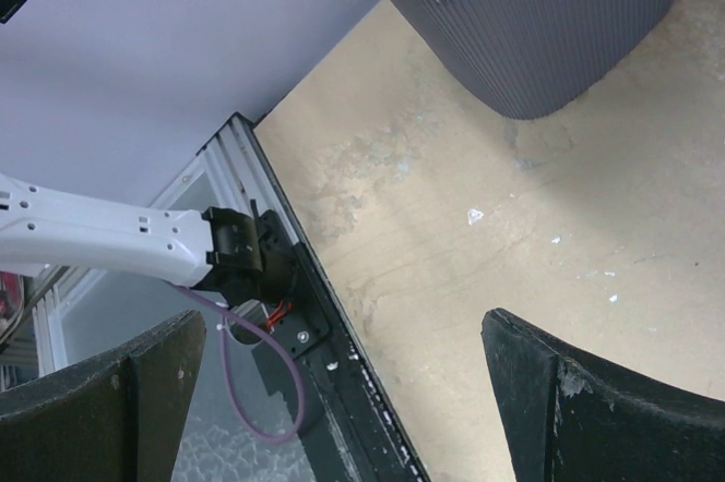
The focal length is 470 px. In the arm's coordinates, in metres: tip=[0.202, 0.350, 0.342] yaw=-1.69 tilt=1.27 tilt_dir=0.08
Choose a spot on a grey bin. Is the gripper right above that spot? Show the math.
Grey bin: at (526, 49)
Spot straight below the gripper: (548, 382)
Gap right in the image: about 0.040 m (measured in the arm's xy plane; from this camera angle, the point appears left of the landing spot)
Gap up in the image: about 0.247 m
Image right, in the arm's axes = (cos(yaw), sin(yaw)) = (cos(-1.69), sin(-1.69)) = (-0.119, -0.993)
Image up, in the arm's axes = (-sin(yaw), cos(yaw)) = (0.993, -0.119)
Move = gap right * image right + gap up * image up = 0.040 * (-0.119, -0.993) + 0.247 * (0.993, -0.119) = (0.241, -0.069) m
Target = tip + move = (0.202, 0.350) + (0.241, -0.069) = (0.443, 0.281) m
Length of the move = sqrt(0.241^2 + (-0.069)^2) = 0.251 m
Lined up (within 0.02 m)? 0.251 >= 0.02, so no
